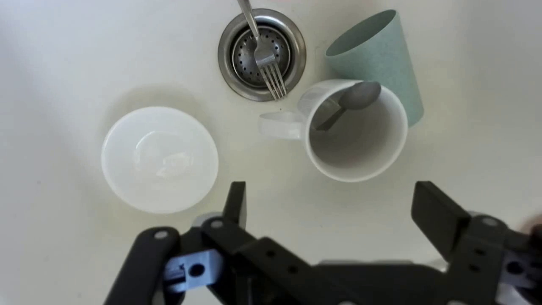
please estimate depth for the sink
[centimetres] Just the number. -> 47.5
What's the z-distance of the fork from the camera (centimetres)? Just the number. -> 41.7
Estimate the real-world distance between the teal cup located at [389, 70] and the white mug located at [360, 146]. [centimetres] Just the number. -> 9.1
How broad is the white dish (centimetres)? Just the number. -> 14.5
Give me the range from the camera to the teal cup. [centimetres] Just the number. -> 32.5
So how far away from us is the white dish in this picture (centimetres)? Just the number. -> 41.4
